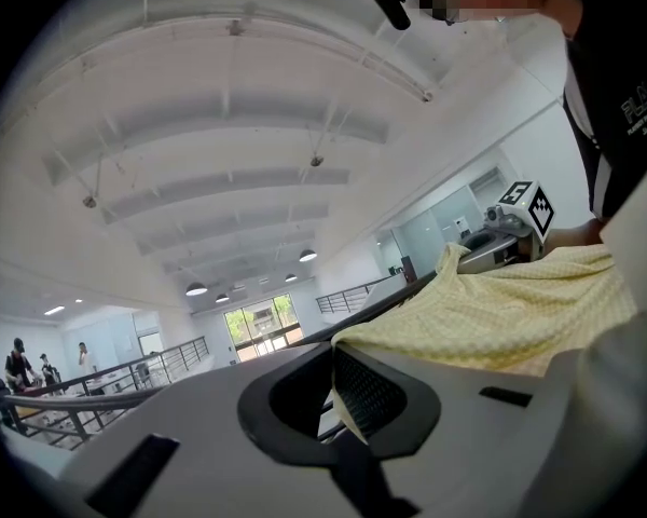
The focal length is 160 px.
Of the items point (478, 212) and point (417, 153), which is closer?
point (417, 153)

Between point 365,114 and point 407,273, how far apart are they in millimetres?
3249

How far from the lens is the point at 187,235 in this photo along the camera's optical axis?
11.775 feet

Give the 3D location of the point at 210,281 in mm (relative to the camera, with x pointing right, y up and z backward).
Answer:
(-4590, -885, -5896)

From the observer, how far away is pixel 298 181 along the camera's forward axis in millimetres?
3558

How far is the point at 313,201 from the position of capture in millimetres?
4630

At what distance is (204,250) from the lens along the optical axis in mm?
4407

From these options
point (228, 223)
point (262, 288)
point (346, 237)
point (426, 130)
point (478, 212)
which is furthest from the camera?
point (262, 288)

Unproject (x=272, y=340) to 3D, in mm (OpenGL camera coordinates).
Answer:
(-2409, -3787, -6967)

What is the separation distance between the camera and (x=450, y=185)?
2.994m

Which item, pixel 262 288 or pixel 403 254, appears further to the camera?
pixel 262 288

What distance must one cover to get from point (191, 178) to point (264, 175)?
55.87 inches

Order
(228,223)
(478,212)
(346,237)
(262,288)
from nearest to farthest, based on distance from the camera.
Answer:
(478,212)
(228,223)
(346,237)
(262,288)

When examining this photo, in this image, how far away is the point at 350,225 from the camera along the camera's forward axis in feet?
15.571

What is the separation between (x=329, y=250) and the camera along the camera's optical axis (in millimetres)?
6164

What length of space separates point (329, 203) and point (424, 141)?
3252 millimetres

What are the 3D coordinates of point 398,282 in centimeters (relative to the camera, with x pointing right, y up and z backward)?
(162.2, -50.4, -330.4)

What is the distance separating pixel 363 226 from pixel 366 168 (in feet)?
4.843

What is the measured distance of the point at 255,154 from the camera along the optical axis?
8.210ft

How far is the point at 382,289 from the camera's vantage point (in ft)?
10.413

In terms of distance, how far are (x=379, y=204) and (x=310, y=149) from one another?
197.1cm

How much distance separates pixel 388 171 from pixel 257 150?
2.652 meters

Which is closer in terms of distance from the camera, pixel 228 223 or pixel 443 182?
pixel 443 182
